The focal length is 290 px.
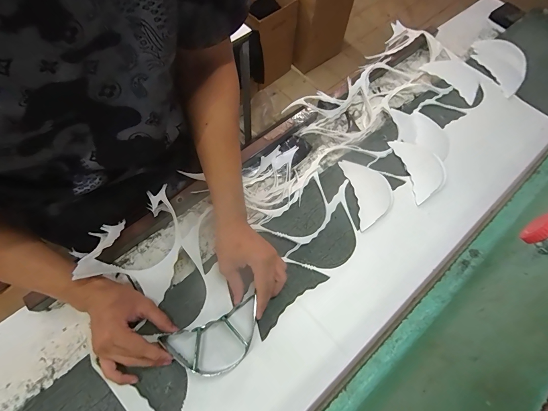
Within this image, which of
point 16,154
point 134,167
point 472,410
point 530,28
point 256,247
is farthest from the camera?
point 530,28

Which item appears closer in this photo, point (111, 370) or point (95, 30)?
point (95, 30)

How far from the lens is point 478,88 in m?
0.66

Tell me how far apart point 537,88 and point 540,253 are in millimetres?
721

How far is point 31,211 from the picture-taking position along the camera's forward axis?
1.281 feet

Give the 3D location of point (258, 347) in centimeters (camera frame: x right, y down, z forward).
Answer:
(-2.3, 20.7, 42.6)

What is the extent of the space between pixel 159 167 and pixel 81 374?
30.3 cm

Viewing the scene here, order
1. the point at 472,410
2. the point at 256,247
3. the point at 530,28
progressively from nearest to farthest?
1. the point at 472,410
2. the point at 256,247
3. the point at 530,28

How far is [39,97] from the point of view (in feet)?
0.79

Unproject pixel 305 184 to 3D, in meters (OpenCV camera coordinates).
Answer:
(0.058, -0.038, 0.538)

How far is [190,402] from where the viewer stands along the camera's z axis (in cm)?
39.7

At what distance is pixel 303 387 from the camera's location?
0.40m

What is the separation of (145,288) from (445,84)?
0.72 m

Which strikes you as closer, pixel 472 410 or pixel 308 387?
pixel 472 410

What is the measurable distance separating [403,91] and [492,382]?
62.0 centimetres

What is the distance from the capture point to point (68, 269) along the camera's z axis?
0.40 meters

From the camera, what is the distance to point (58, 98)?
253mm

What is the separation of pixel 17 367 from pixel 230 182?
40.7cm

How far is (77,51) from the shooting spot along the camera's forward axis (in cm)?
23.0

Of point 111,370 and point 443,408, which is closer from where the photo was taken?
point 443,408

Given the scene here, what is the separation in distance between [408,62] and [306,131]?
350mm

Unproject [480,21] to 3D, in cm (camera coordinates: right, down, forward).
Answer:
(57.3, -51.1, 81.4)

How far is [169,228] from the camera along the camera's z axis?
1.689ft
